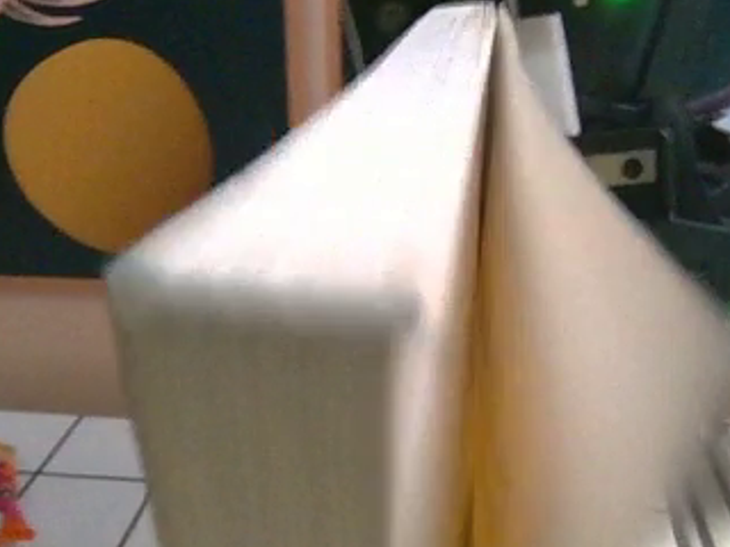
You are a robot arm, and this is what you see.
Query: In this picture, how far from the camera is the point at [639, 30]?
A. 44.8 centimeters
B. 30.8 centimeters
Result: B
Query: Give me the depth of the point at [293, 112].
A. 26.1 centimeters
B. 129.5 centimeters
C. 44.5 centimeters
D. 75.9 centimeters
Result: D
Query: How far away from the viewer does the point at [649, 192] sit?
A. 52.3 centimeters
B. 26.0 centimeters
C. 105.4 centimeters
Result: B
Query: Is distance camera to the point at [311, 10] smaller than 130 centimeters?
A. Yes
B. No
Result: A
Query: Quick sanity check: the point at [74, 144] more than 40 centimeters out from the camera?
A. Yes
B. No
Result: A
